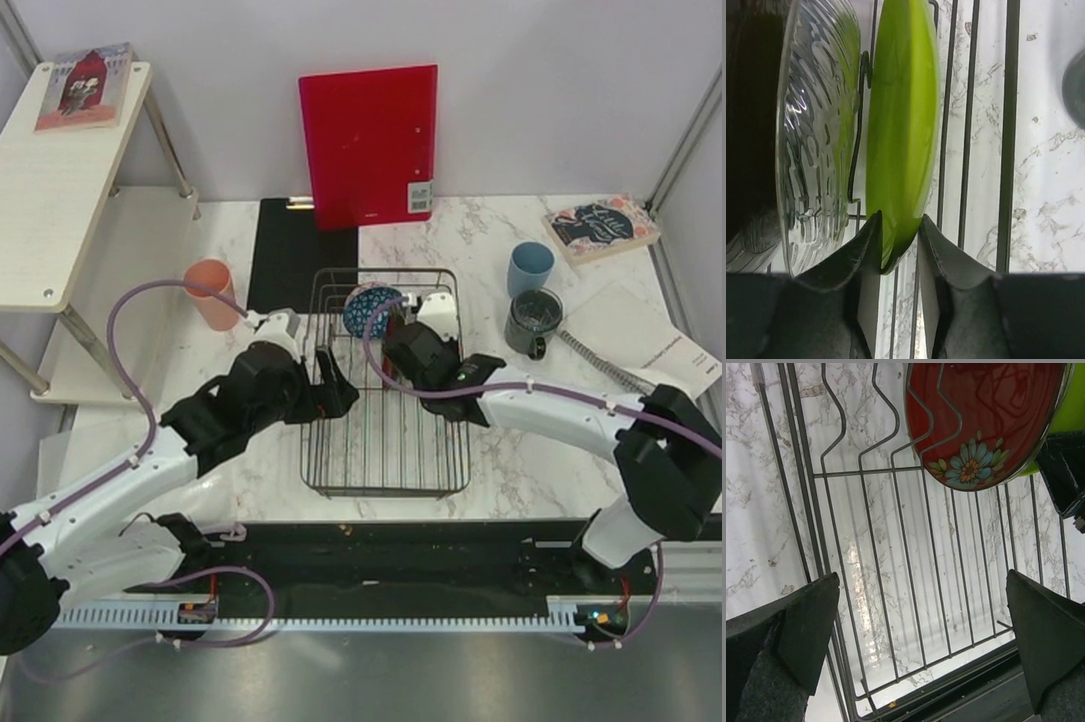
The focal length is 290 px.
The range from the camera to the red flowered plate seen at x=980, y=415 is 0.222 m.
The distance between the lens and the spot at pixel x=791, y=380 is 0.243 m.
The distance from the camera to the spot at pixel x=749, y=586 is 0.236 m.
